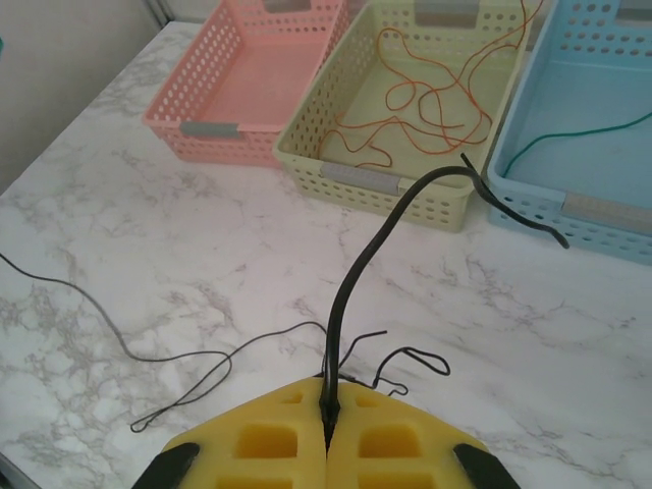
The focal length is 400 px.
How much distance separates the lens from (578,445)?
12.05 inches

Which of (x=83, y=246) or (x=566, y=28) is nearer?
(x=566, y=28)

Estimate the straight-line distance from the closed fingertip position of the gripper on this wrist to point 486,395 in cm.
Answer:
29.3

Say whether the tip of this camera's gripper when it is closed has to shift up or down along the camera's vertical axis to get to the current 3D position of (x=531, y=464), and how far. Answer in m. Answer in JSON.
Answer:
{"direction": "down", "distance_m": 0.131}

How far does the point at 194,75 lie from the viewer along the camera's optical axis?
580 millimetres

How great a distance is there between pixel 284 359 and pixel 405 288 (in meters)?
0.138

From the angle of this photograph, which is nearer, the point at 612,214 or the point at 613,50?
the point at 612,214

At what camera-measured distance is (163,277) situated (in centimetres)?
47.6

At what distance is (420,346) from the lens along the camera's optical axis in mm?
370

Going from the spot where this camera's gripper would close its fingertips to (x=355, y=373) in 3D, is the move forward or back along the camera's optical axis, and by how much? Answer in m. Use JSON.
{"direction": "forward", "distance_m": 0.277}

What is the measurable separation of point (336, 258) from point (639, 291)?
0.280m

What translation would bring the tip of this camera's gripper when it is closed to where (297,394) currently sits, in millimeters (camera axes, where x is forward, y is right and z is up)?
(-11, -6, 5)

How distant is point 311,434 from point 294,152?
0.415 meters

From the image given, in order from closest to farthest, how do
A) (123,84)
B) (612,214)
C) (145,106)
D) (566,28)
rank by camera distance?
(612,214) < (566,28) < (145,106) < (123,84)

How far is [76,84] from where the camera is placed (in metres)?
0.737

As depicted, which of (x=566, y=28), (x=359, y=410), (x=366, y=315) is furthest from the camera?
(x=566, y=28)

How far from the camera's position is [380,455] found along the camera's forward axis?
0.073 meters

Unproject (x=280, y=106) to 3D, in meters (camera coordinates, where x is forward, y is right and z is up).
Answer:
(0.581, -0.066, 0.205)

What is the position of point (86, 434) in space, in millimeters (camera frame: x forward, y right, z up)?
(398, -240, -187)

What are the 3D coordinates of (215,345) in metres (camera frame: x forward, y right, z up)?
(0.416, -0.115, -0.102)

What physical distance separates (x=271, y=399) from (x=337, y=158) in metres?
0.447

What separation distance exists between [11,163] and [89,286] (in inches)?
14.04

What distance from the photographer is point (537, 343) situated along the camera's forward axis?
349mm

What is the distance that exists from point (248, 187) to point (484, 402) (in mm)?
363

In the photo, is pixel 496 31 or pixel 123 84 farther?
pixel 123 84

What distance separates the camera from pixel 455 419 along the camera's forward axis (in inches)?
13.12

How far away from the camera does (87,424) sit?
1.322ft
